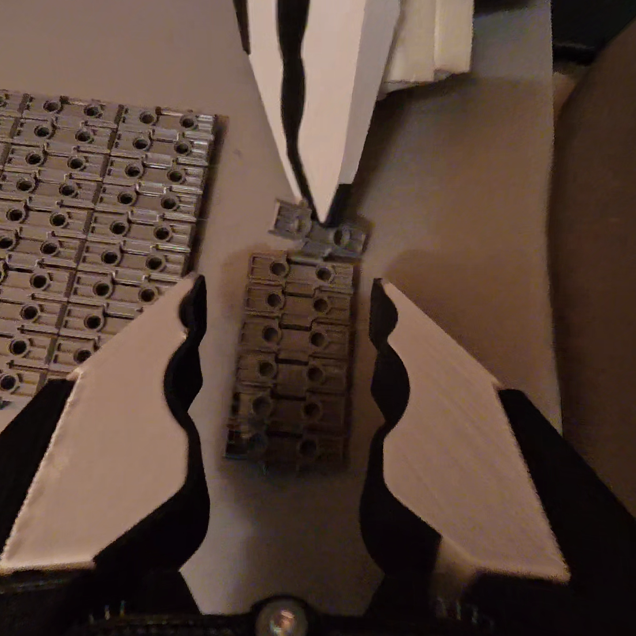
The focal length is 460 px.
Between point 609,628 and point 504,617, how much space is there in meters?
0.012

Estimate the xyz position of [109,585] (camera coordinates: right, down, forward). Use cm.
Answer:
(-2.8, 3.6, 6.0)

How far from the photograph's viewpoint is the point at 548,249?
18.2 cm

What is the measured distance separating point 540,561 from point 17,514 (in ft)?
0.243

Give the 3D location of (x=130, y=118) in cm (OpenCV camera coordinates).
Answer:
(-7.5, -7.8, 18.0)

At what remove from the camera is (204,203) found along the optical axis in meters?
0.178

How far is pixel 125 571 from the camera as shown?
61 mm

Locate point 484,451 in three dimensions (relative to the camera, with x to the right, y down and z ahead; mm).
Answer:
(28, 23, 80)

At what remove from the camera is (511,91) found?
8.06 inches

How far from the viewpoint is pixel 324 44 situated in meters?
0.134

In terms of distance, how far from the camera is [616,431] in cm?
15.0

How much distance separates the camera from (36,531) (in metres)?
0.062

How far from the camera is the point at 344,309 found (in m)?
0.163

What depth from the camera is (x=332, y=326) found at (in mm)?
160
